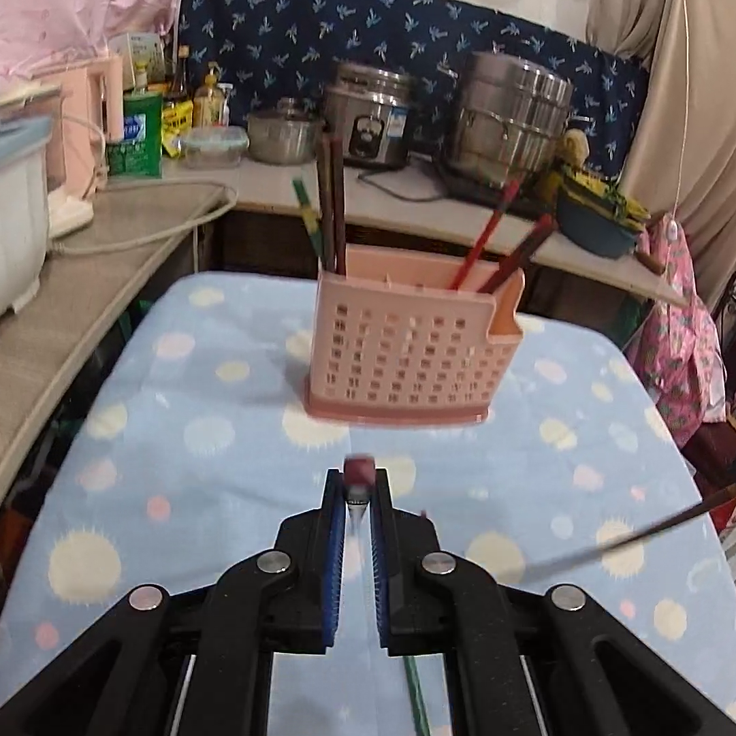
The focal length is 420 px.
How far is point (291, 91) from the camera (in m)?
1.043
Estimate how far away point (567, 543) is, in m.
0.314
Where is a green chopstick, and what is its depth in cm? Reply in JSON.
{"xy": [417, 699], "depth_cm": 20.9}
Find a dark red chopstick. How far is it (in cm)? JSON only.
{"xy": [546, 223], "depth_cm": 28.2}
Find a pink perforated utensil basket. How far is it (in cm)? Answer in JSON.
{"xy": [406, 349], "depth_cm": 34.2}
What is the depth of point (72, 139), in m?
0.466
